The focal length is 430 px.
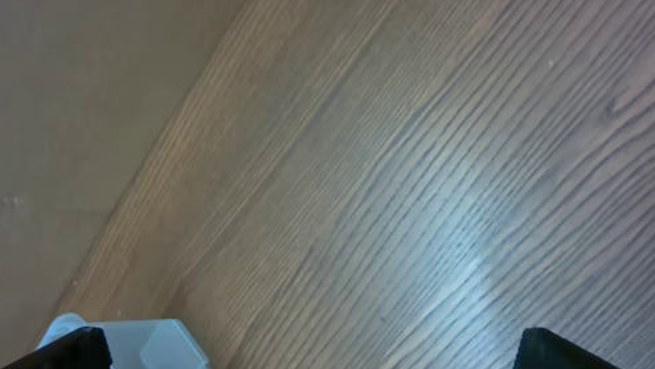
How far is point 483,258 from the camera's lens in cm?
35.5

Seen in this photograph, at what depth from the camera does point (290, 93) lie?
1.488 ft

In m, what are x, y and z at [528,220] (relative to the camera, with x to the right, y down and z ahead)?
(0.158, 0.028, 0.344)

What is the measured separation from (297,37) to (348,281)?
25.8cm

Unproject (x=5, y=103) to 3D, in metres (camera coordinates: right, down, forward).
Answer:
(-0.302, -0.076, 0.387)

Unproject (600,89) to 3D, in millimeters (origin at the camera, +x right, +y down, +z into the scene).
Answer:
(205, -72, 334)

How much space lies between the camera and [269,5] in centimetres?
47.8

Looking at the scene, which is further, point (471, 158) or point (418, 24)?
point (418, 24)

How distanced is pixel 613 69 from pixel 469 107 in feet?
0.342

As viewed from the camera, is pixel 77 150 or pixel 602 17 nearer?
pixel 602 17

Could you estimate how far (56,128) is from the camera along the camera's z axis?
1.430 ft

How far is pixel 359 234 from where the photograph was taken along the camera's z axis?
15.90 inches

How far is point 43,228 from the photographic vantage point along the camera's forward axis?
0.495 m

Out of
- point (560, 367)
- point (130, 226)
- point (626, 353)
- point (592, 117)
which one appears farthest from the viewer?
point (130, 226)

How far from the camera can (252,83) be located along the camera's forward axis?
0.477 metres

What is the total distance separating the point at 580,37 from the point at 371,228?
8.90 inches

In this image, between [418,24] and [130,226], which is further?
[130,226]

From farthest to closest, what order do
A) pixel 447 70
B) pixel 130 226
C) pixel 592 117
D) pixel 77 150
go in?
pixel 130 226
pixel 77 150
pixel 447 70
pixel 592 117

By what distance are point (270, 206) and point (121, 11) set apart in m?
0.243

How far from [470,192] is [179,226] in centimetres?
32.9

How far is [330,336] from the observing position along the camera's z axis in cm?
40.5

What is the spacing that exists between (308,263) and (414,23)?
0.815 feet

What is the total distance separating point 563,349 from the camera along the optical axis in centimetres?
8.0
